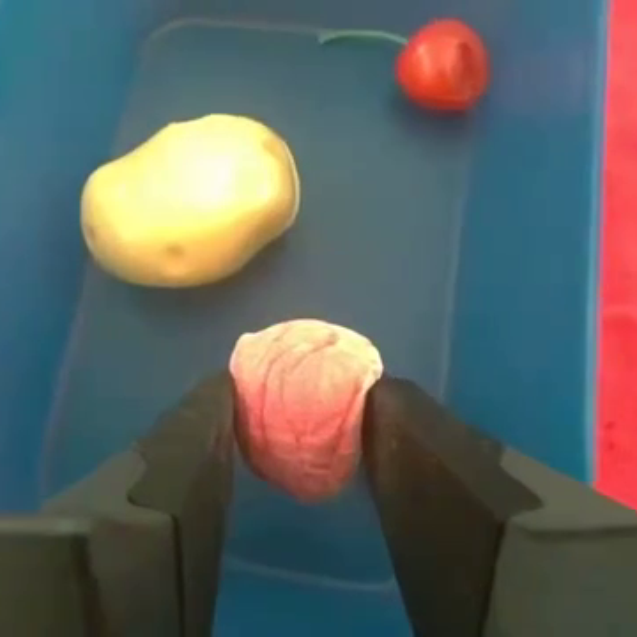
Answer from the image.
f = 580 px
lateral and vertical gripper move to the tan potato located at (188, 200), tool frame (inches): 0.9 left; 1.3 up
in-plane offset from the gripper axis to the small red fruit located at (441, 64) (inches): 1.9 right; 2.6 up
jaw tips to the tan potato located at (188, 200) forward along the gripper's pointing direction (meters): 0.047
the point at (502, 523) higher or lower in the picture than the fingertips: lower
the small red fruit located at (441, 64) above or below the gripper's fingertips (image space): above
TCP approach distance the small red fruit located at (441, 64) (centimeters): 8.2
